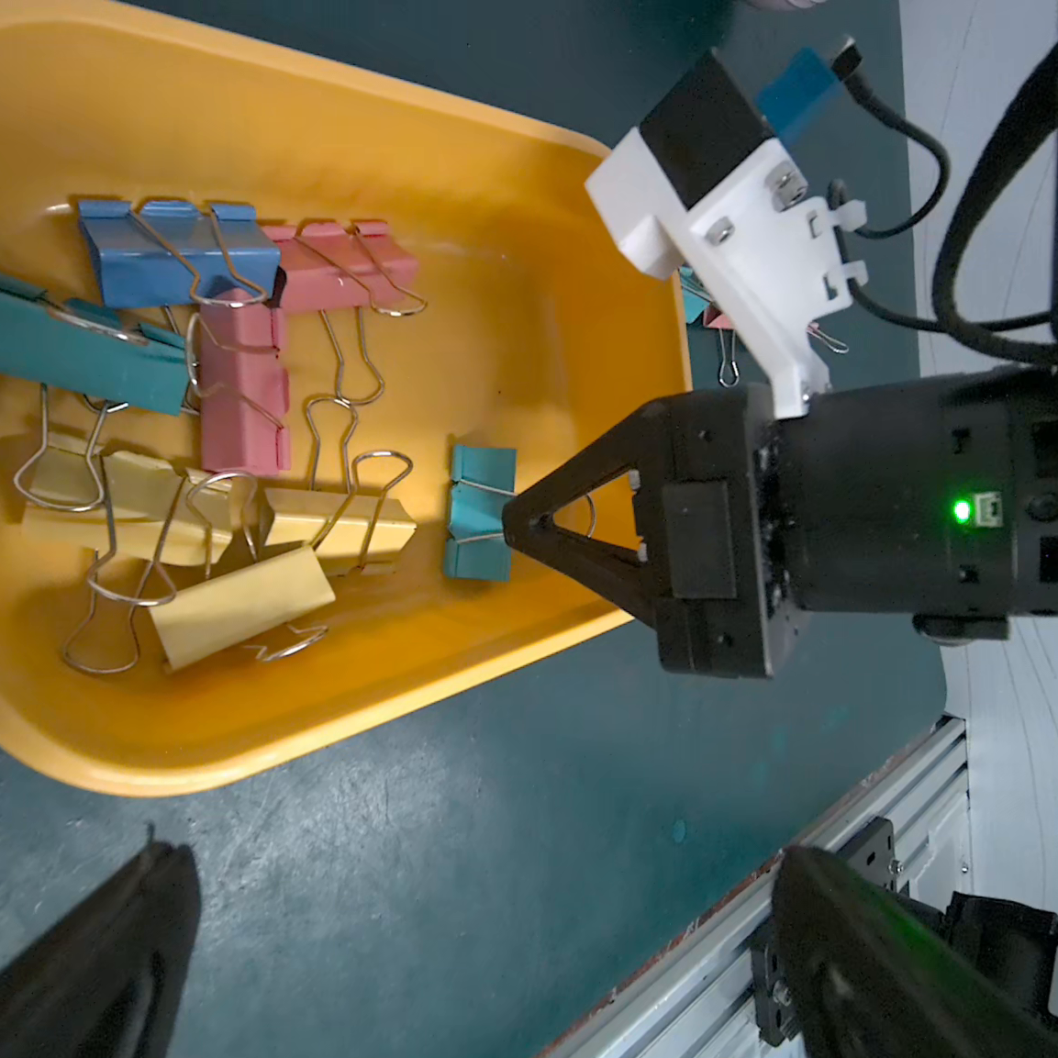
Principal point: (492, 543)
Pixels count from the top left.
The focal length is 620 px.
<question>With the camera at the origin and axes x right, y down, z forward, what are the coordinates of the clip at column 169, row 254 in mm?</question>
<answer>(-90, -74, 175)</answer>
